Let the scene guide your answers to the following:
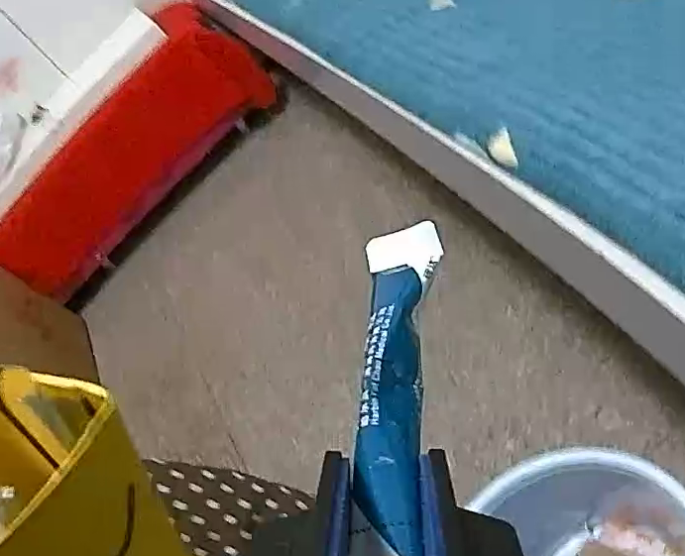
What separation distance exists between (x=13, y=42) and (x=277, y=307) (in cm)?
106.9

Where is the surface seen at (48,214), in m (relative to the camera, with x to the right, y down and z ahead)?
(-0.711, -0.160, 1.352)

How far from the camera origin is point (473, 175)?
563 millimetres

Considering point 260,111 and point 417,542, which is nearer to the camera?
point 417,542

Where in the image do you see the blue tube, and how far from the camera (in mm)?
(395, 399), 123 mm

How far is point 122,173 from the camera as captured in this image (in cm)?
139.7

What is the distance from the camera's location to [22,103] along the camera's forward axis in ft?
4.931

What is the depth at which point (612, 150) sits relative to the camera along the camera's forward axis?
417 millimetres

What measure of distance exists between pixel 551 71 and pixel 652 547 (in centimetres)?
51.0

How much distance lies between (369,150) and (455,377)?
1.868 ft

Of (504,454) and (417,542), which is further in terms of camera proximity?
(504,454)

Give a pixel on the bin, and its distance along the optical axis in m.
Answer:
(598, 538), 0.613 m

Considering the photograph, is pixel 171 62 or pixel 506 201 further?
pixel 171 62

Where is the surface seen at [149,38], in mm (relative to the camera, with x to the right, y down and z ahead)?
(-455, -562, 1304)

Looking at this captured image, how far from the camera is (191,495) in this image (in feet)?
0.934

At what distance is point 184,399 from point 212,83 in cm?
73.5

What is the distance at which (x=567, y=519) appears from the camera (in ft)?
1.964

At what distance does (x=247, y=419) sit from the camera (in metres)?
1.062

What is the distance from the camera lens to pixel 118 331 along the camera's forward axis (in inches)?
55.86
